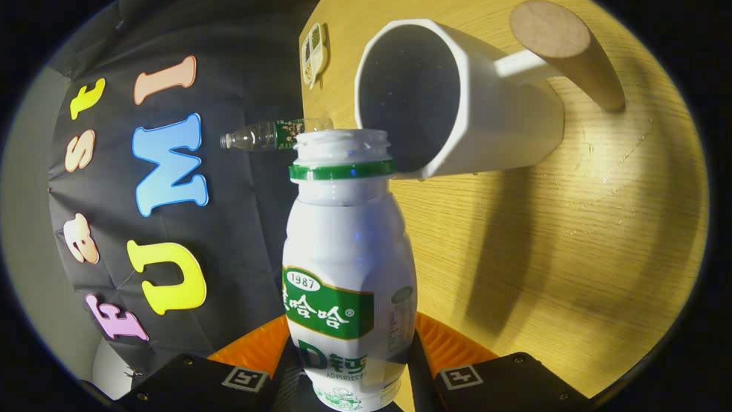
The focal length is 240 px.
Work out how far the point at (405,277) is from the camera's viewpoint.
3.4 in
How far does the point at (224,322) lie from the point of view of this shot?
26.2 in
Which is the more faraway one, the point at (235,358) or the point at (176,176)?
The point at (176,176)
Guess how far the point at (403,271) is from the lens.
3.3 in
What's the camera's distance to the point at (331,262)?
3.0 in
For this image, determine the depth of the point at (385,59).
3.4 in
